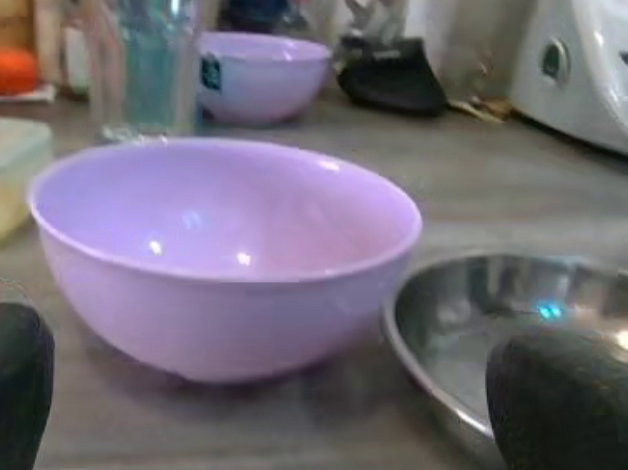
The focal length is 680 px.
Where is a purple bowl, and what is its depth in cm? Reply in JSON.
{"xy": [223, 251], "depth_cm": 30.6}
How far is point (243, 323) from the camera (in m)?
0.206
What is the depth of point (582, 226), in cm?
43.1
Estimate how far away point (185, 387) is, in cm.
25.1
